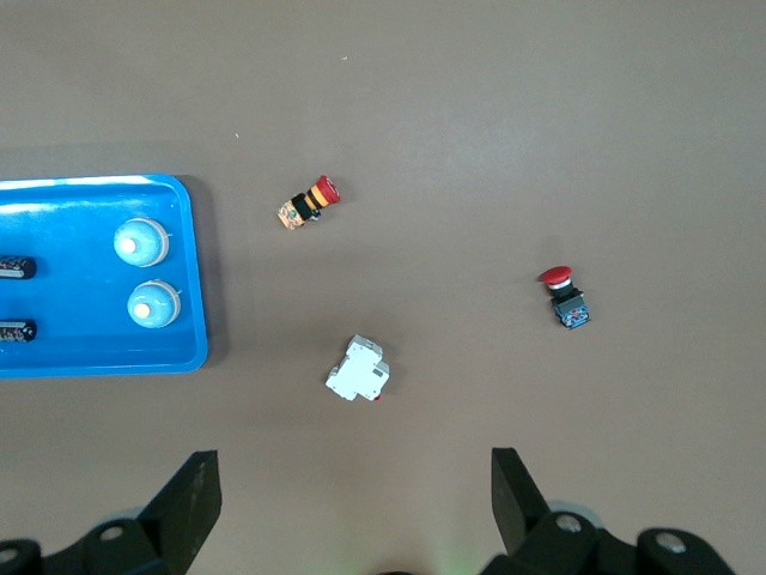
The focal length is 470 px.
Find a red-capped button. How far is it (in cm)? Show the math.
Pixel: (559, 274)
Endpoints: (542, 280), (571, 270)
Size in the image = sqrt((571 - 542)**2 + (280 - 270)**2) = 31 px
Physical size ~ 3.8 cm
Depth = focal length * physical size / size in the image = 470 * 3.8 / 31 = 57.6 cm
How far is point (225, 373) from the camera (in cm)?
65.9
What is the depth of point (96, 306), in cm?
63.8
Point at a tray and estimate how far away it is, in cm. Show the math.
Pixel: (62, 222)
Endpoints: (98, 177), (104, 374)
Size in the image = sqrt((104 - 98)**2 + (374 - 177)**2) = 197 px
Physical size ~ 25.8 cm
Depth = focal length * physical size / size in the image = 470 * 25.8 / 197 = 61.6 cm
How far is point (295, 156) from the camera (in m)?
0.597
